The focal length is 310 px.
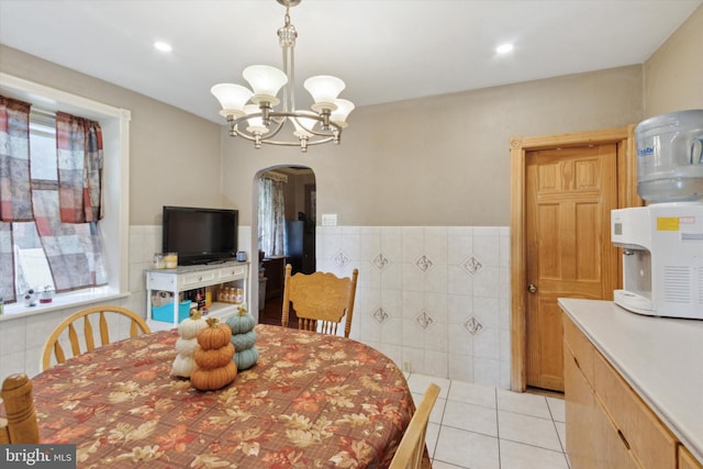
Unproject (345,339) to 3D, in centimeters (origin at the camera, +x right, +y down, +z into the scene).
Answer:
(-3, 54, 161)

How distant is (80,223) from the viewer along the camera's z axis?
8.38 feet

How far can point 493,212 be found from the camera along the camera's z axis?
2584 mm

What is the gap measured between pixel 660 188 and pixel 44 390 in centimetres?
281

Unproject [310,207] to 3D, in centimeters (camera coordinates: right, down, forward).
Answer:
(-88, -59, 671)

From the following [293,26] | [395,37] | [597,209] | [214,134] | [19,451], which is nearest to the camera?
[19,451]

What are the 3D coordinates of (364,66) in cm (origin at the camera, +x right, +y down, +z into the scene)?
(9, -122, 228)

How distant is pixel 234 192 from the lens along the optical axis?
142 inches

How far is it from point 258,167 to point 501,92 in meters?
2.47

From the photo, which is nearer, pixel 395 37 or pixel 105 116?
pixel 395 37

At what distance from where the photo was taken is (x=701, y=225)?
1290 millimetres

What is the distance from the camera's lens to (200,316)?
1192mm

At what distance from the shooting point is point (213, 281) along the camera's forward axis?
3.07 metres

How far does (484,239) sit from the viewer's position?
2596 millimetres

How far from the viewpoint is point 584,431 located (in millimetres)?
1386

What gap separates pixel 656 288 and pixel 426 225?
5.26ft

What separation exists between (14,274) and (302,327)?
6.82 feet

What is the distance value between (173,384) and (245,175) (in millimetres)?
2771

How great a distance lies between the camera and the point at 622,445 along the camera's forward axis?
101cm

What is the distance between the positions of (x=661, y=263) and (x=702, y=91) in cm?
105

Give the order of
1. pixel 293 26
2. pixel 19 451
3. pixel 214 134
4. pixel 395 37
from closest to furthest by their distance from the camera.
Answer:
pixel 19 451 → pixel 293 26 → pixel 395 37 → pixel 214 134

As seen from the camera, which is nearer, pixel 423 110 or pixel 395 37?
pixel 395 37

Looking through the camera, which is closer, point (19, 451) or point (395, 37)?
point (19, 451)
